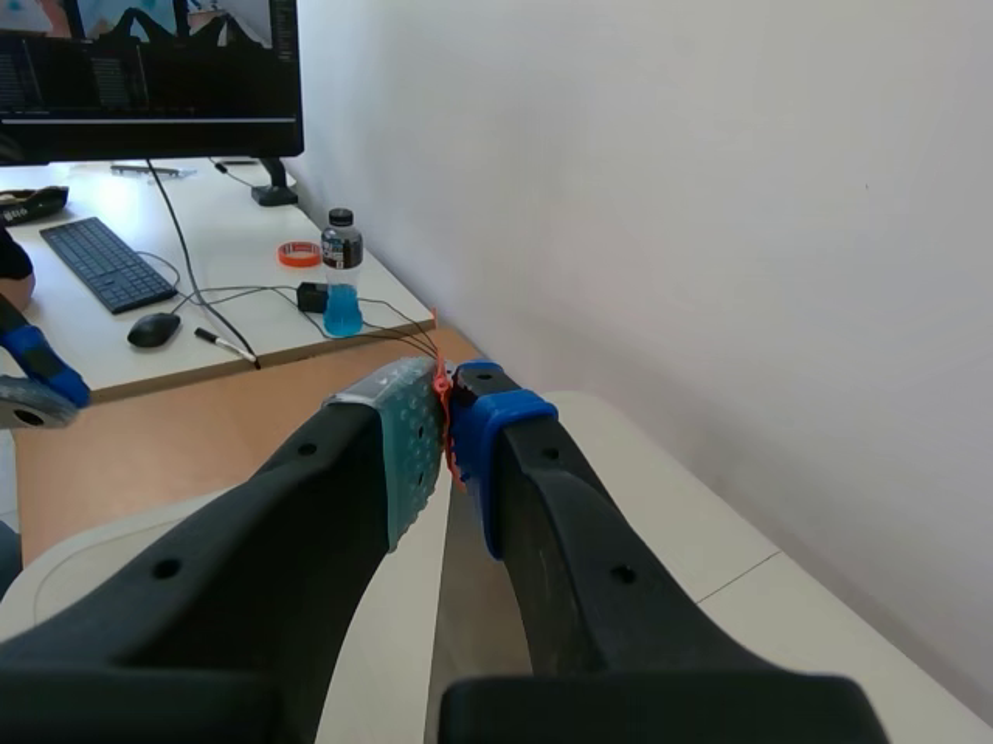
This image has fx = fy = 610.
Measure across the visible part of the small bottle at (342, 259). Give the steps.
Physical span ~ 22.6 cm
Edges: (342, 210), (342, 335)
Span in the image = 335 - 210 = 125 px
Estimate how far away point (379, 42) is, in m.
1.147
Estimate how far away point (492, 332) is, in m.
1.081
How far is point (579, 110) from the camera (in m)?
0.775
